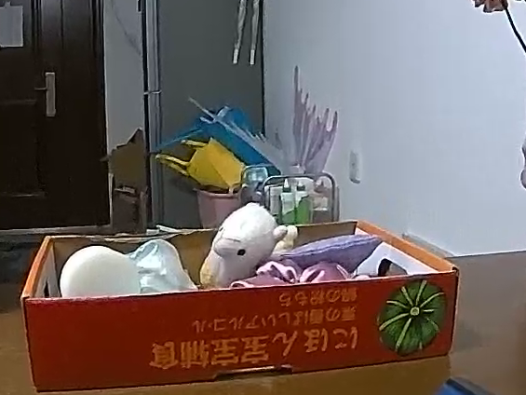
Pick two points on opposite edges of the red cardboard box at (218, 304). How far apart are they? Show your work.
Physical size ≈ 32.6 cm
Endpoints: (23, 314), (457, 293)
Size in the image = √((457 - 23)² + (314 - 293)²) = 435 px
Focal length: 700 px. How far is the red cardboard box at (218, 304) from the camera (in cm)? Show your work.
Depth = focal length × physical size / size in the image = 700 × 32.6 / 435 = 52.5 cm
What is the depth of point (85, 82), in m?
4.91
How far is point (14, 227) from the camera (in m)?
5.02
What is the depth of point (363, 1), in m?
1.98
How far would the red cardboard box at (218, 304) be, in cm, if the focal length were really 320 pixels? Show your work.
Depth = focal length × physical size / size in the image = 320 × 32.6 / 435 = 24.0 cm
